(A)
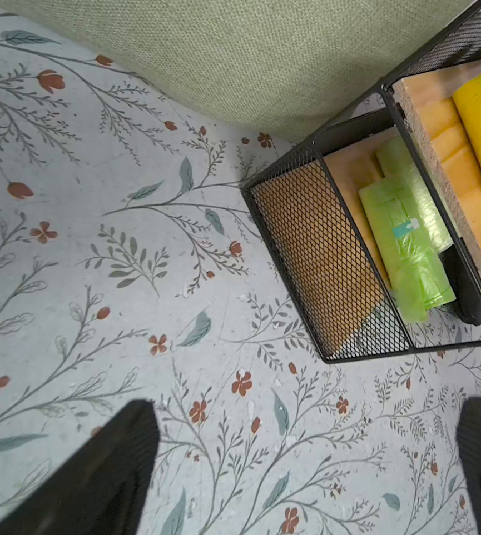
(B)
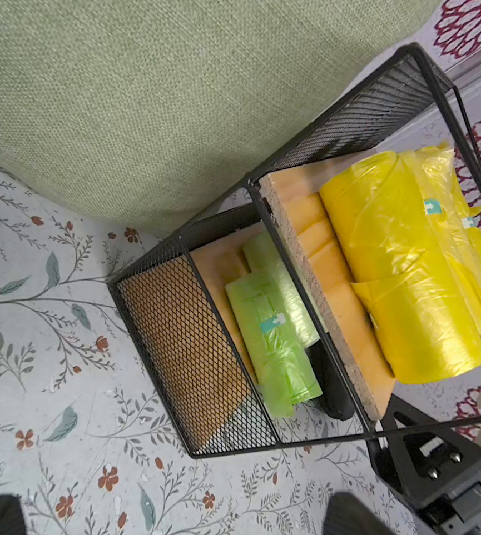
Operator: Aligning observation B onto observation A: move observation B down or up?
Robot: up
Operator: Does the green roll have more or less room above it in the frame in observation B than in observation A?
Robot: more
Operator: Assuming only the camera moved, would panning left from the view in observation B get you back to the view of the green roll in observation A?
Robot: yes
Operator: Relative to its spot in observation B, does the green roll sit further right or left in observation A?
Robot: right
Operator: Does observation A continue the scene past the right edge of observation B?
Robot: no
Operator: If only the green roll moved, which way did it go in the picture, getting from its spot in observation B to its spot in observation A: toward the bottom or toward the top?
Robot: toward the top
